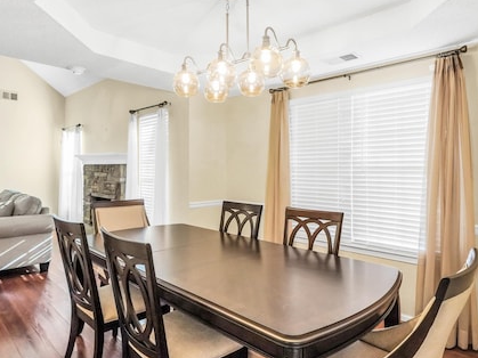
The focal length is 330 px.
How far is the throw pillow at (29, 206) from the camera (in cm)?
413.7
